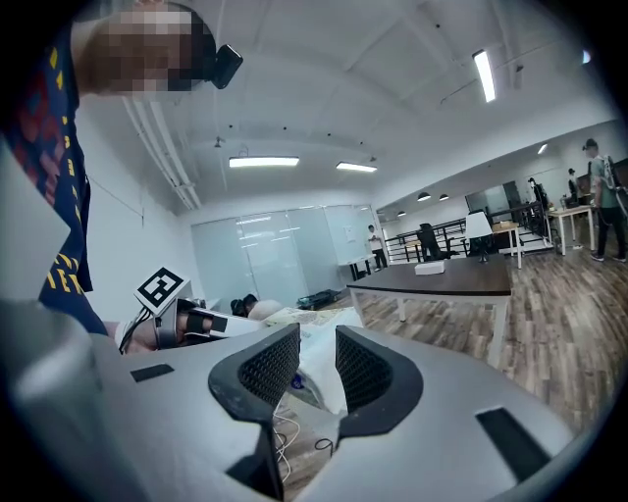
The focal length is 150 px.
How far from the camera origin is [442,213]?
6117mm

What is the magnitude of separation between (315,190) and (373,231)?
2303 millimetres

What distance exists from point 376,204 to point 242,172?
4245 mm

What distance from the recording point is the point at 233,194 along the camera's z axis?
294.0 cm

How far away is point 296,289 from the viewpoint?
3362mm

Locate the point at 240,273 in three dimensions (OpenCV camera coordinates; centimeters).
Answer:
(-153.8, 40.0, 285.9)

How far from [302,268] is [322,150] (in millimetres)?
2913

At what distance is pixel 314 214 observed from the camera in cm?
383.3

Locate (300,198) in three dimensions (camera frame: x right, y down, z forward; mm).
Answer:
(-381, -1437, 3707)

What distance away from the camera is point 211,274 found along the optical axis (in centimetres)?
258.9

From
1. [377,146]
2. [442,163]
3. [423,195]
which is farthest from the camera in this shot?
[423,195]

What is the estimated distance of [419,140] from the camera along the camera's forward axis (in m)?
2.97

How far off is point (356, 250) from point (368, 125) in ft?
11.01

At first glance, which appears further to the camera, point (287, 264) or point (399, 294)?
point (287, 264)

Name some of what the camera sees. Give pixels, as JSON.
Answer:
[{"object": "packet", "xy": [320, 362]}]

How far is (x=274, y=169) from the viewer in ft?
10.97

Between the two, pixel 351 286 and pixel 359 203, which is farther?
pixel 359 203

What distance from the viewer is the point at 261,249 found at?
122.67 inches
